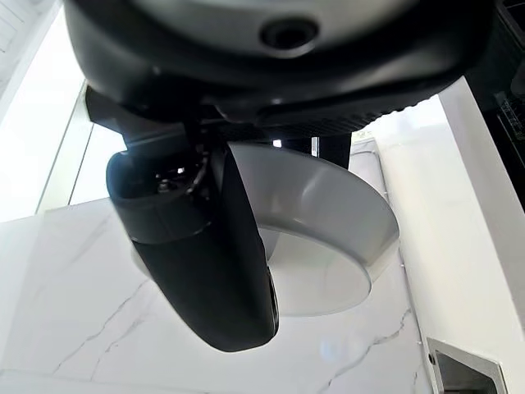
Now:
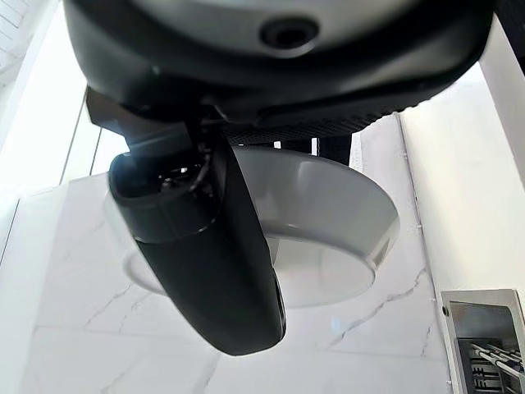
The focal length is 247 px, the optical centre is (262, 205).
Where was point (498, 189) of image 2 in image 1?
[477, 257]
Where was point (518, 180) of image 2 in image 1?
[497, 256]
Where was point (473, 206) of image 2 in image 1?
[454, 263]
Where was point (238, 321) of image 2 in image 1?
on the gripper
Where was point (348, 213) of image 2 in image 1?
moved
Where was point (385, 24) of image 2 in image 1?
on the gripper
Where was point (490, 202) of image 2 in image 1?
[470, 266]
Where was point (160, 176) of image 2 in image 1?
on the gripper
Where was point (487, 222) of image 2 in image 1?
[468, 284]
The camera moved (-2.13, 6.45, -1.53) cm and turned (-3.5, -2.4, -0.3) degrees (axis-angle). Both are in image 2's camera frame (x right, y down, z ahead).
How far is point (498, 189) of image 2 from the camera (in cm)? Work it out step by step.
Same point in image 1: (477, 257)
Lens distortion: small
Without the rotation = (477, 257) rotated by (3.5, 2.4, 0.3) degrees = (493, 244)
Parallax in y = 244 - 189 = 55 px
Pixels from centre = 244 - 205 = 39 px
Depth = (focal length · move down - pixels from centre · move ahead) / parallax = (247 · 6.45 - 39 · (-1.53)) / 55 = (1593.15 - (-59.67)) / 55 = 1652.82 / 55 = 30.1 cm
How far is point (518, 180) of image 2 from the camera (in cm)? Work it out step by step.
Same point in image 1: (497, 256)
Lens distortion: small
Without the rotation = (497, 256) rotated by (3.5, 2.4, 0.3) degrees = (514, 244)
Parallax in y = 244 - 180 = 64 px
Pixels from centre = 244 - 205 = 39 px
Depth = (focal length · move down - pixels from centre · move ahead) / parallax = (247 · 6.45 - 39 · (-1.53)) / 64 = (1593.15 - (-59.67)) / 64 = 1652.82 / 64 = 25.8 cm
